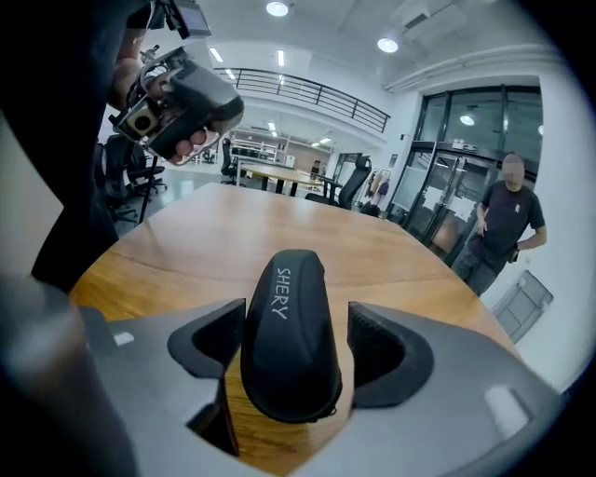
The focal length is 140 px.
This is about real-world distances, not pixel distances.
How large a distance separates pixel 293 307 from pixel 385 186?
172.52 inches

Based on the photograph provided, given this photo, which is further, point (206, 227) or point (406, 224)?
point (406, 224)

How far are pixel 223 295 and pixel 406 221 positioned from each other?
413.0 cm

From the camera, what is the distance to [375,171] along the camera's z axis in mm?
3755

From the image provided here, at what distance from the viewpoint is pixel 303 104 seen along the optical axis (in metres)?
2.882

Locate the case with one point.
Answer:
(286, 334)

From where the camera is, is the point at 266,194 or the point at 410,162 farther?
the point at 410,162

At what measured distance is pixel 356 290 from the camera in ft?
0.706

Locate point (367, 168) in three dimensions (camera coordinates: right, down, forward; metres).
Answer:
(0.745, -0.679, 1.296)

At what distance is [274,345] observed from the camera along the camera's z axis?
0.074 meters

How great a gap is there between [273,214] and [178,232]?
23.1 cm

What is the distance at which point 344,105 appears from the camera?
9.656 feet

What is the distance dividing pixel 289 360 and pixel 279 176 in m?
1.265

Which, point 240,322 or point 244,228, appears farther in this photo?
point 244,228

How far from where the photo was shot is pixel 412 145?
2737 millimetres

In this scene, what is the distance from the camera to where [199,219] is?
0.865 ft

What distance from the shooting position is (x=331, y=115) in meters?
3.068

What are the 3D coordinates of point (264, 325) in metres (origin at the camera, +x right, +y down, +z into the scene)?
(-0.022, 0.062, 0.083)
